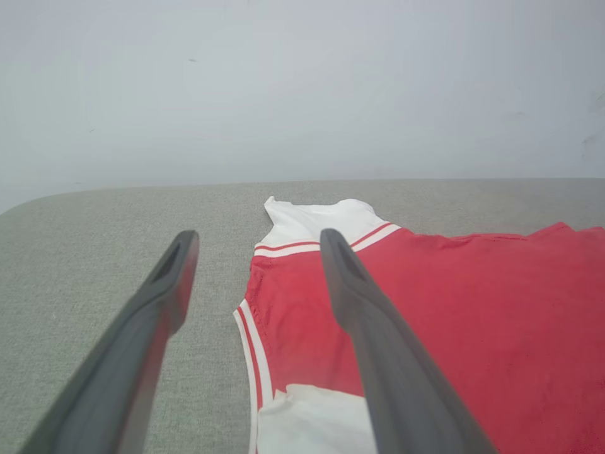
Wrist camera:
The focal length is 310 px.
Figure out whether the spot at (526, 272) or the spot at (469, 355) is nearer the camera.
spot at (469, 355)
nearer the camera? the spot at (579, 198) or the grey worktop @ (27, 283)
grey worktop @ (27, 283)
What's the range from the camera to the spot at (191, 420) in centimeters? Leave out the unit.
19.2
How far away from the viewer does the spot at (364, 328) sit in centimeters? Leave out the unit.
7.3
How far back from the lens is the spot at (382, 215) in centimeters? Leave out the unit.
39.3
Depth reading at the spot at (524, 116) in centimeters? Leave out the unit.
65.7
